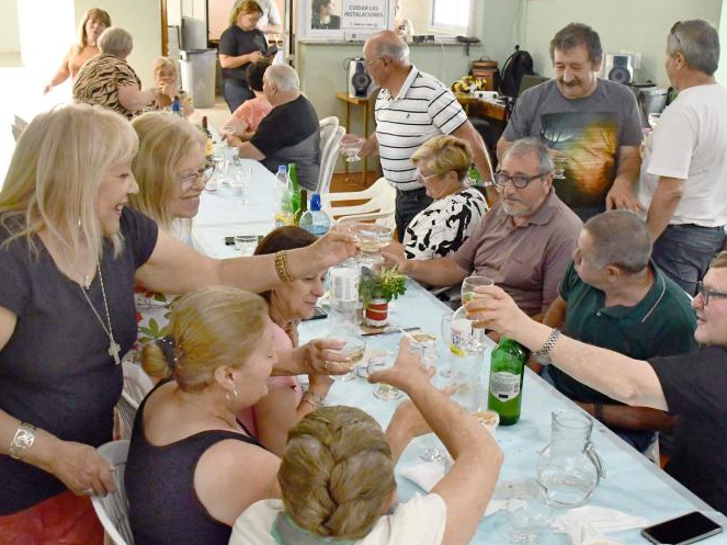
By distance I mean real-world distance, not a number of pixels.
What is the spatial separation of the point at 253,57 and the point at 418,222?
4.83 meters

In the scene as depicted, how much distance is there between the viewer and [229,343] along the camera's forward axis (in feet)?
5.60

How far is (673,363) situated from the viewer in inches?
79.3

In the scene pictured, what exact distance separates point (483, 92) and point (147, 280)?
21.2 ft

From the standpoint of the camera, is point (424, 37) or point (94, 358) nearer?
point (94, 358)

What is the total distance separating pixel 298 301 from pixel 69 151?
2.88 feet

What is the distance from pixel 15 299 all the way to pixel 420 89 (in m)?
3.26

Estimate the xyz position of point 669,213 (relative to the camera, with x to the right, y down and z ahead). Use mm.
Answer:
(1284, -248, 3661)

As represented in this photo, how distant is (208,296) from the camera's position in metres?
1.73

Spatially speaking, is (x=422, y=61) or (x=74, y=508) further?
(x=422, y=61)

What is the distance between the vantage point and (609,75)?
700 cm

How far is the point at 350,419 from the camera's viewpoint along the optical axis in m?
1.36

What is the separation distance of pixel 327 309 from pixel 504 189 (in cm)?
83

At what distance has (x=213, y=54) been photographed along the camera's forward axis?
1189cm

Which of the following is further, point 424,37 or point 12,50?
point 12,50

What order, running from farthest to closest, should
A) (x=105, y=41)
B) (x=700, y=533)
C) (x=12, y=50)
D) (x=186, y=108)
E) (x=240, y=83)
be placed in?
(x=12, y=50) → (x=240, y=83) → (x=186, y=108) → (x=105, y=41) → (x=700, y=533)

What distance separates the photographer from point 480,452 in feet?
5.22

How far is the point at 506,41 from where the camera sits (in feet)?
28.5

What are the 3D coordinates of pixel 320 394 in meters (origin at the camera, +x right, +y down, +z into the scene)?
(-0.11, 0.31, 2.23)

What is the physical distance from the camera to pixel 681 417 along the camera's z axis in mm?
2085

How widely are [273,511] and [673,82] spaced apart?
2.98 meters

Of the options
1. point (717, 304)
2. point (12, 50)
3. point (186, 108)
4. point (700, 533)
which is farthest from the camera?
point (12, 50)

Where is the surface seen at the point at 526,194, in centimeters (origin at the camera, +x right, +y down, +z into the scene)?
(61, -29, 326)
